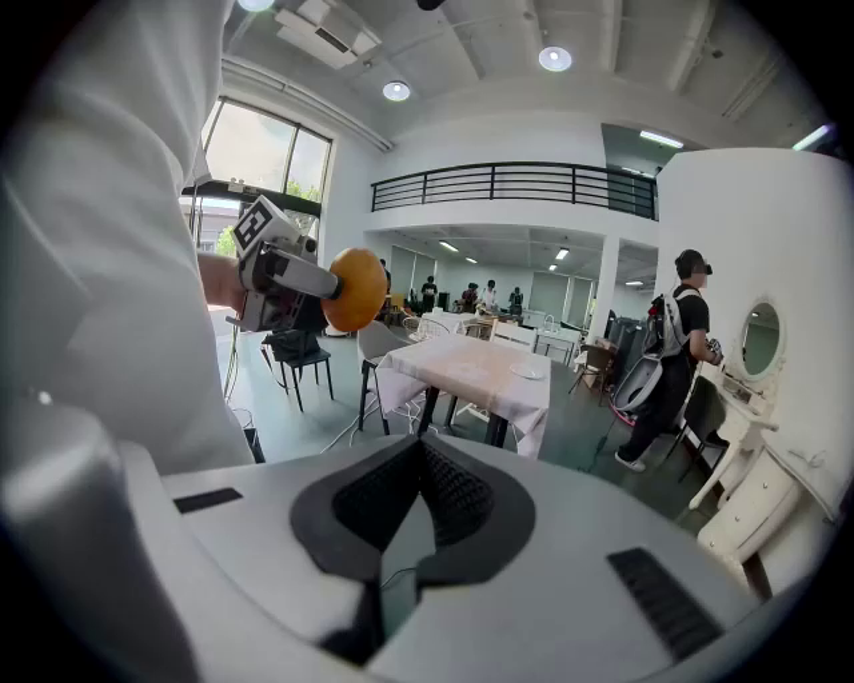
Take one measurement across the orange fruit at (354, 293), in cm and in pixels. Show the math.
Physical size: about 8.8 cm
Opposite edges: (346, 331), (364, 250)
Size in the image = sqrt((364 - 346)^2 + (331 - 250)^2) = 83 px
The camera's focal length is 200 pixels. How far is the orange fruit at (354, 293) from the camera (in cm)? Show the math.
Depth = focal length * physical size / size in the image = 200 * 8.8 / 83 = 21.2 cm
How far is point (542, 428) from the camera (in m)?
0.591
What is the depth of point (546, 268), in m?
5.516
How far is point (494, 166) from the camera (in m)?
3.175
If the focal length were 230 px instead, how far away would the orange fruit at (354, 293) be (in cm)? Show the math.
Depth = focal length * physical size / size in the image = 230 * 8.8 / 83 = 24.4 cm
